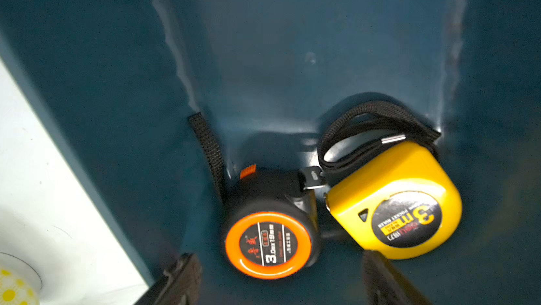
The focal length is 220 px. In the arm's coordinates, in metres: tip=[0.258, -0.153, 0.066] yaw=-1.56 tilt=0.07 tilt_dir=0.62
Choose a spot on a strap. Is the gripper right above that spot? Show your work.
Strap: pixel (392, 118)
Spot straight below the gripper: (273, 226)
Gap right in the picture ≈ 0.062 m
Gap up in the picture ≈ 0.045 m
Picture right, in the arm's axes = (cos(yaw), sin(yaw)) = (cos(-1.56), sin(-1.56)) = (0.011, -1.000)
Picture up, in the arm's axes = (-sin(yaw), cos(yaw)) = (1.000, 0.011)
Move = gap right · picture right + gap up · picture up = 0.062 · (0.011, -1.000) + 0.045 · (1.000, 0.011) = (0.046, -0.062) m
Target = tip + move = (0.258, -0.153) + (0.046, -0.062) = (0.304, -0.215) m
Length of the move = √(0.046² + (-0.062)²) = 0.077 m
Lined up (within 0.02 m)? 0.077 ≥ 0.02, so no
